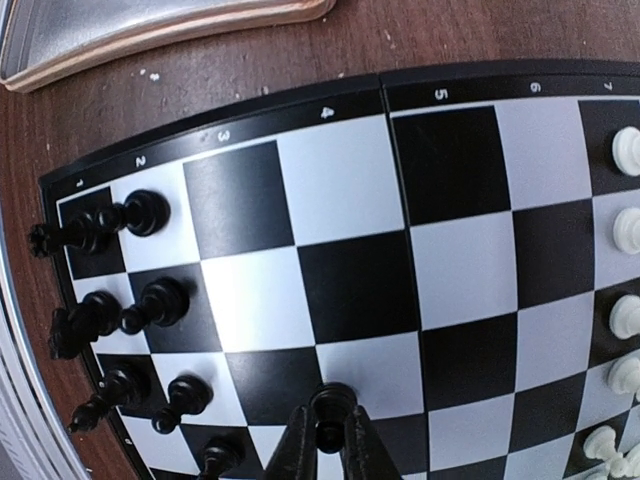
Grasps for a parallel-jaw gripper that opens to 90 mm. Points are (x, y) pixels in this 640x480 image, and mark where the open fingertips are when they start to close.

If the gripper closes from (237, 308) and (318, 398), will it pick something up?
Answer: No

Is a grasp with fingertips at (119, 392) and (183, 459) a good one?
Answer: No

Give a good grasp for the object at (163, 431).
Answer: [[167, 362], [202, 434]]

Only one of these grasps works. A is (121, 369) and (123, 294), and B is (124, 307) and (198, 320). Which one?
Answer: B

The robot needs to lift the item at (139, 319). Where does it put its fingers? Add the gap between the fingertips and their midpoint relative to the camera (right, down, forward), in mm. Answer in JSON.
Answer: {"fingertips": [[159, 351], [164, 262]], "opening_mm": 32, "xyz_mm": [-54, 23, 100]}

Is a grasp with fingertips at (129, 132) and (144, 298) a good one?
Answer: No

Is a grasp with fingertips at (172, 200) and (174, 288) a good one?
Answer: No

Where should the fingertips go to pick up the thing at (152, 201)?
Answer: [[112, 199], [163, 231]]

